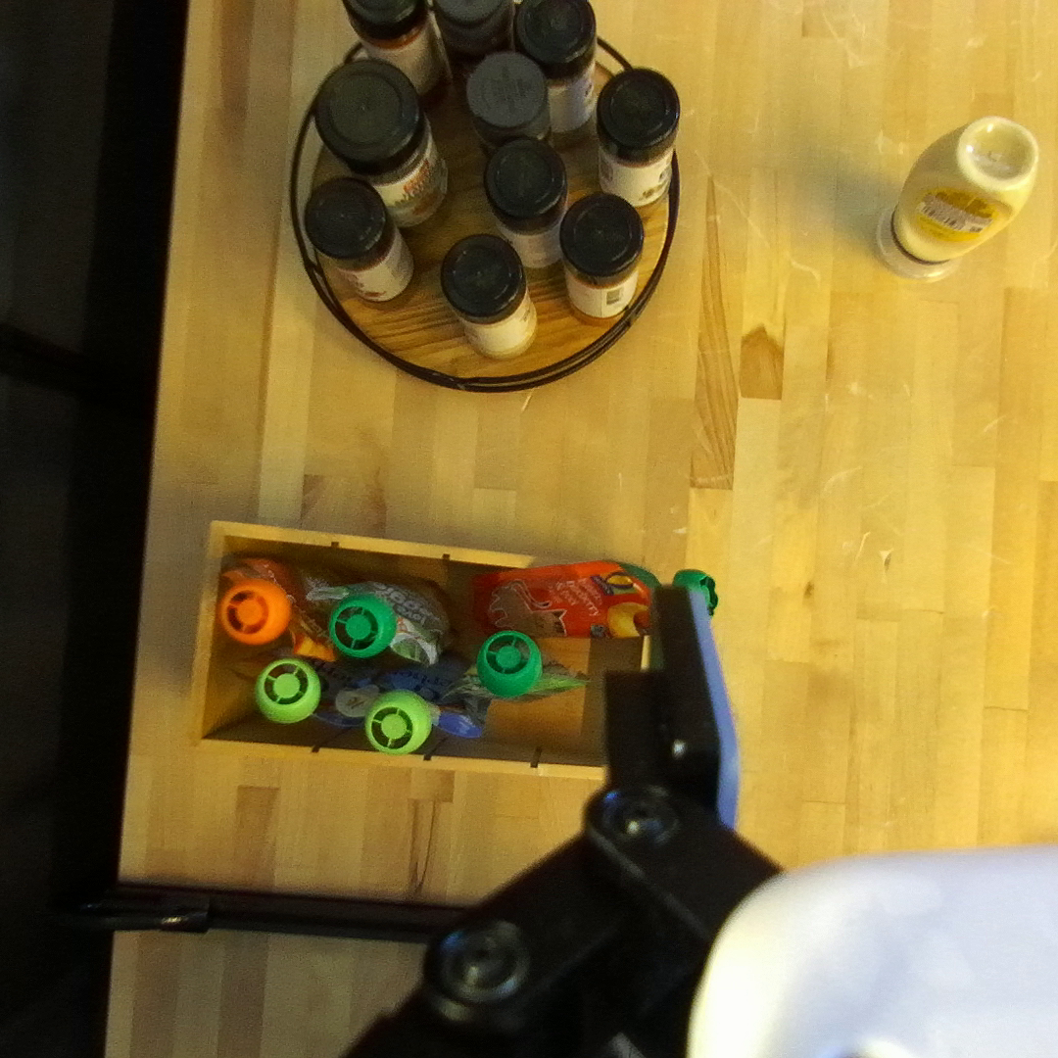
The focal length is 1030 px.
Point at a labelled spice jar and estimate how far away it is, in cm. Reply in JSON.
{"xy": [636, 116], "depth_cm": 54.3}
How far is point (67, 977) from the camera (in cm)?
86.1
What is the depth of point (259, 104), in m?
0.686
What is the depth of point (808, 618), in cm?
66.7
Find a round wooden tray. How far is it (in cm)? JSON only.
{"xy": [408, 328], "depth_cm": 65.0}
